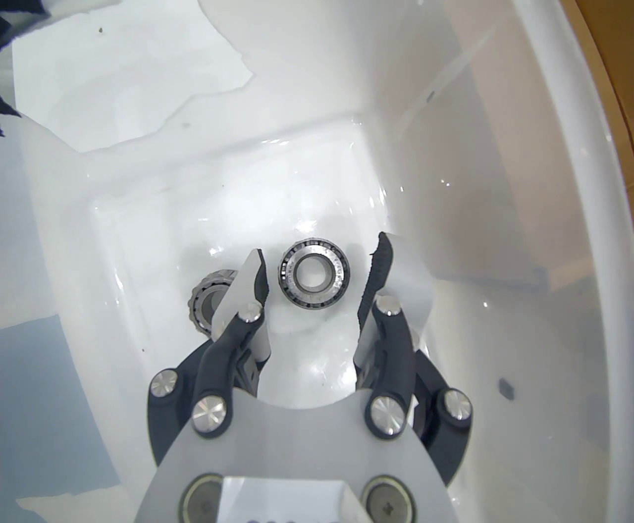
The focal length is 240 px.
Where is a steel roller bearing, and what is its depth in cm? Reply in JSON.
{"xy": [314, 278], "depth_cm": 13.9}
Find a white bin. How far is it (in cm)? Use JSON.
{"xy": [544, 148], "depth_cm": 5.5}
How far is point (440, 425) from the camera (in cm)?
6.0
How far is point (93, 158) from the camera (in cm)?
13.3
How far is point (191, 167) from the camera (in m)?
0.14
